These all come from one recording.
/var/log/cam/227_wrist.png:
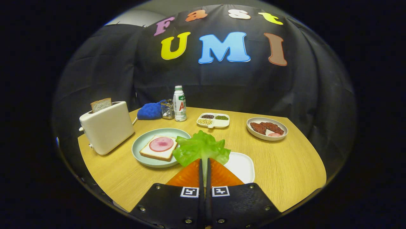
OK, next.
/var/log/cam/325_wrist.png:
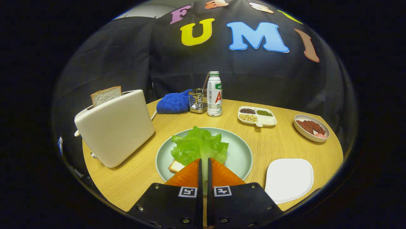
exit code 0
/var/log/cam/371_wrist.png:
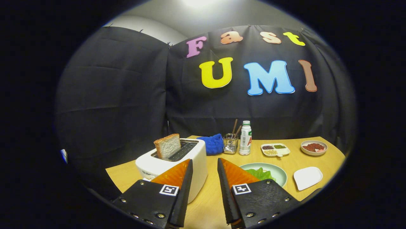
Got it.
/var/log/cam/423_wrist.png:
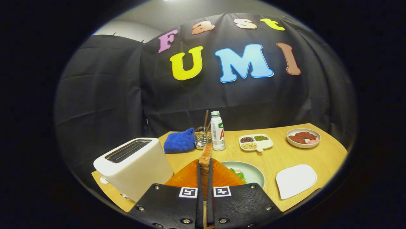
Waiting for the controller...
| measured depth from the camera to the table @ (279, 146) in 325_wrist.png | 23.0 cm |
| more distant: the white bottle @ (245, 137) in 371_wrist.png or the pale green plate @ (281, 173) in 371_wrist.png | the white bottle |
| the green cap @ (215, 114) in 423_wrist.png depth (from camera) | 44.7 cm |
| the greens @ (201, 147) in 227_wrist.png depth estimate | 17.5 cm |
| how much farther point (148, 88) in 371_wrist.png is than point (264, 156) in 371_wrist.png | 44.0 cm |
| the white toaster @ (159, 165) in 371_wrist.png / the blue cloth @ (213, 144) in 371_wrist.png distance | 39.0 cm |
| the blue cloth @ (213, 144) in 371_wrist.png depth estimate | 53.1 cm |
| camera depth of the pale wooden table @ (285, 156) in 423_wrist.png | 29.4 cm |
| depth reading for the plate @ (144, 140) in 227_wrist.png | 32.4 cm |
